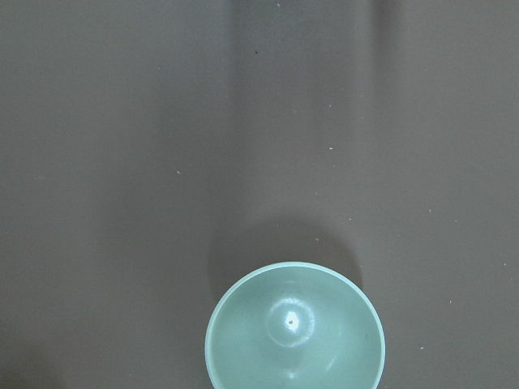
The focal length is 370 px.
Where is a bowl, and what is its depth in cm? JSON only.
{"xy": [294, 326], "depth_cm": 33.5}
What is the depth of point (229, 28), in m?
0.323
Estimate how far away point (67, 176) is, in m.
0.334
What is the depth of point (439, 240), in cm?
33.0
